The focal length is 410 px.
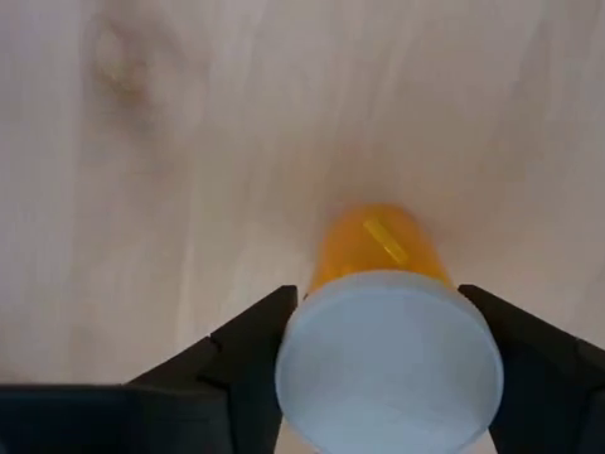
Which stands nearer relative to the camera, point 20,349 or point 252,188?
point 252,188

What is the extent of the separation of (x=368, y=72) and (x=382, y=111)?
1.3cm

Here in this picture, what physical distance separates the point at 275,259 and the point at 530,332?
9.3 centimetres

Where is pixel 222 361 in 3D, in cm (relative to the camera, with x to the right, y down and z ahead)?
(-1.3, 2.1, 6.5)

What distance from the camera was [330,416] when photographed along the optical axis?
75mm

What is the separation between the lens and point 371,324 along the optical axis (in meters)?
0.073

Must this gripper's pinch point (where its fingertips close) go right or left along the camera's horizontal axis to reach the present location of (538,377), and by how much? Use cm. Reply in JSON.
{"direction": "right", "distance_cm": 2.2}

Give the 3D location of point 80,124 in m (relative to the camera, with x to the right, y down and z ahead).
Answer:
(-0.078, -0.036, 0.147)

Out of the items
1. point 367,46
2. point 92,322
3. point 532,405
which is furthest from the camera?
point 92,322

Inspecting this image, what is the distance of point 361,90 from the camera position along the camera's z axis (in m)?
0.127

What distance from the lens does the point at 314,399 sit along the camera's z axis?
7.5 centimetres

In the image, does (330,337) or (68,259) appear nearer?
(330,337)

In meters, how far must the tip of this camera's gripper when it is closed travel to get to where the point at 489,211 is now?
0.057

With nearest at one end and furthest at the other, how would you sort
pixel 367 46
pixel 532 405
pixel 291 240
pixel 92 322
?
pixel 532 405 → pixel 367 46 → pixel 291 240 → pixel 92 322

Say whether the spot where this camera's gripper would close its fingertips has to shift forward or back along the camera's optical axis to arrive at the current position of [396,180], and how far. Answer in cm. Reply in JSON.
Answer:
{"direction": "forward", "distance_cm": 2.5}

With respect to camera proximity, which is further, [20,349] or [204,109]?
[20,349]

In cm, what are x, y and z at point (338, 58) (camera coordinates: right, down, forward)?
(1.1, -5.2, 12.6)

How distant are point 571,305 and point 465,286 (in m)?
0.066

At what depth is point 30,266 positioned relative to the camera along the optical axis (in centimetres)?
16.8

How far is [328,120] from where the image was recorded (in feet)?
0.433

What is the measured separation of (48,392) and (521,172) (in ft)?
0.434

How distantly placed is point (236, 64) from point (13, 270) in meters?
0.124

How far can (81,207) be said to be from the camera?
6.16 inches

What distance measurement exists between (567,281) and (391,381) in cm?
9.6

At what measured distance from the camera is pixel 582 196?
12.5cm

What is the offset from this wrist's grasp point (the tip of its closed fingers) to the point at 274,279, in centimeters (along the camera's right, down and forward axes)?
(-2.7, -0.1, 4.3)

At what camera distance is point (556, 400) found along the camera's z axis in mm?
59
